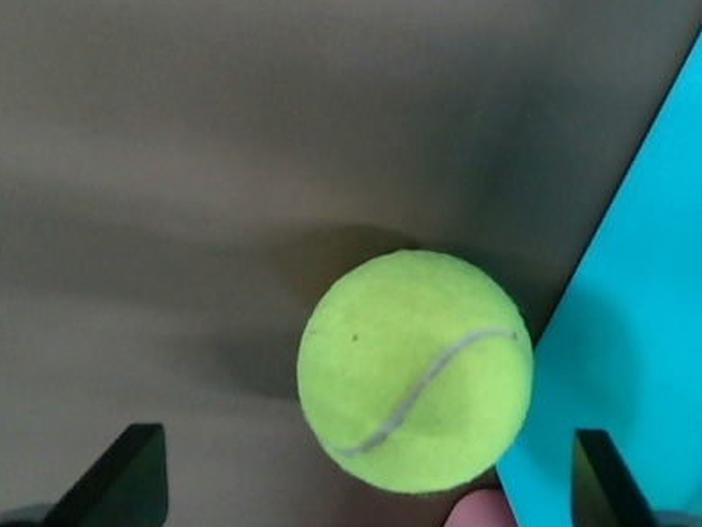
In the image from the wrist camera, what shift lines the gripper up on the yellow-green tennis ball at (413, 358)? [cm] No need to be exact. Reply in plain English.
Pointing the fingers straight at the yellow-green tennis ball at (413, 358) calls for a shift of 1 centimetre to the right and 2 centimetres up.
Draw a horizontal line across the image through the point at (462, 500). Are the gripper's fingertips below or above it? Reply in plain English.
In the image, the gripper's fingertips are above the point at (462, 500).
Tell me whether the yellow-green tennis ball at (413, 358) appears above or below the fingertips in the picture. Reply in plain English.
In the picture, the yellow-green tennis ball at (413, 358) is above the fingertips.
